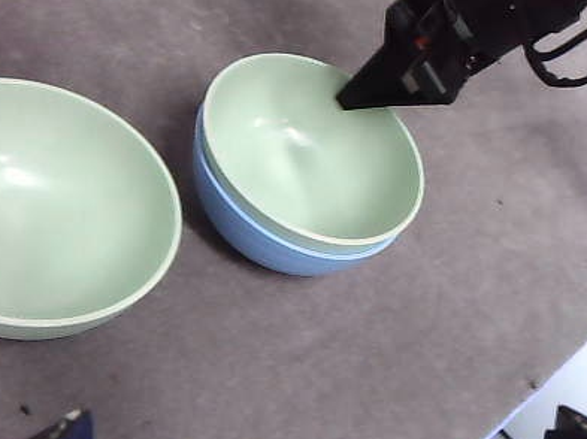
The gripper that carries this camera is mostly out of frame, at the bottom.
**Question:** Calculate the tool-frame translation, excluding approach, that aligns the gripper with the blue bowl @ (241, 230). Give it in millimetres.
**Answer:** left 45 millimetres and down 25 millimetres

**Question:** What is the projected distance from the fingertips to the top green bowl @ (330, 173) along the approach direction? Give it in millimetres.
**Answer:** 345 millimetres

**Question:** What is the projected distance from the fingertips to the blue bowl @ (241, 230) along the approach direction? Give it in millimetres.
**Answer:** 245 millimetres

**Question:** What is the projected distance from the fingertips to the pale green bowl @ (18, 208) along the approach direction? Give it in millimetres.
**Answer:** 239 millimetres

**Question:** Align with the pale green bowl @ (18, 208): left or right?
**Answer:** left

